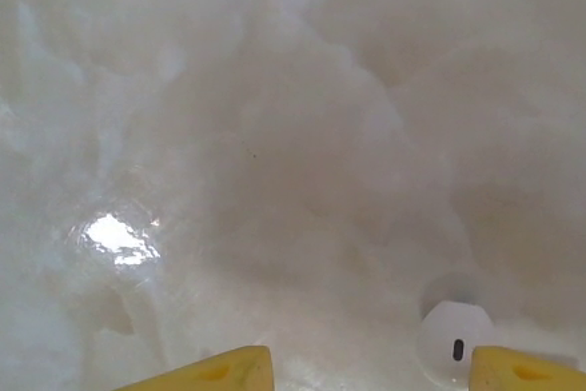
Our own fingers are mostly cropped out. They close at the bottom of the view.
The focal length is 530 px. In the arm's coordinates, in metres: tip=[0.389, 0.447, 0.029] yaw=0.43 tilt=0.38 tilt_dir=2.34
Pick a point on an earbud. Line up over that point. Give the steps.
Earbud: at (455, 344)
Where the gripper would land: (381, 337)
Gap right in the image ≈ 0.015 m
Gap up in the image ≈ 0.001 m
Image right, in the arm's axes = (cos(yaw), sin(yaw)) = (cos(0.43), sin(0.43)) = (0.909, 0.417)
Image up, in the arm's axes = (-sin(yaw), cos(yaw)) = (-0.417, 0.909)
Move = gap right × image right + gap up × image up = 0.015 × (0.909, 0.417) + 0.001 × (-0.417, 0.909) = (0.013, 0.007) m
Target = tip + move = (0.389, 0.447) + (0.013, 0.007) = (0.402, 0.454) m
Distance to move = √(0.013² + 0.007²) = 0.015 m
Lined up to begin with (within 0.02 m)? 0.015 < 0.02, so yes
